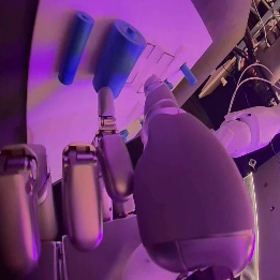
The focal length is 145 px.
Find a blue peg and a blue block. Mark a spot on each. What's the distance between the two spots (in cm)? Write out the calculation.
Blue peg: at (76, 46), depth ≈ 9.2 cm
Blue block: at (118, 56), depth ≈ 11.1 cm
Gap in the image plane ≈ 2.8 cm
Depth gap = 11.1 - 9.2 = 1.9 cm
Total distance = √(gap in the image plane² + depth gap²) = √(2.8² + 1.9²) = 3.4 cm
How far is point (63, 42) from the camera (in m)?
0.10
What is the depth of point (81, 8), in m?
0.09
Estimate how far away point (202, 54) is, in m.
0.33
